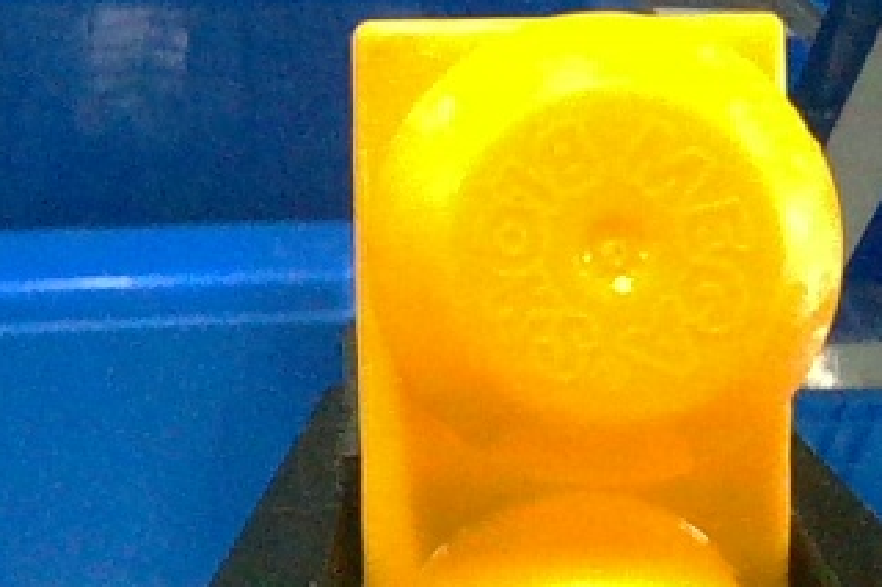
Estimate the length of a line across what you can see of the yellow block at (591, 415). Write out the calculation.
True span ~ 2.8 cm
Edge pixels: (360, 417), (790, 415)
Span in pixels = sqrt((790 - 360)**2 + (417 - 415)**2) = 430 px
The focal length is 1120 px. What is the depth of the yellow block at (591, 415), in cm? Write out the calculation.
Distance = focal length * true span / span in pixels = 1120 * 2.8 / 430 = 7.3 cm
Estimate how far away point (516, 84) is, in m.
0.065
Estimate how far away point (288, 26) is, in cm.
72.7
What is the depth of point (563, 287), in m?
0.065
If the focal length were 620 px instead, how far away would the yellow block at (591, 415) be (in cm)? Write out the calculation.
Distance = focal length * true span / span in pixels = 620 * 2.8 / 430 = 4.0 cm
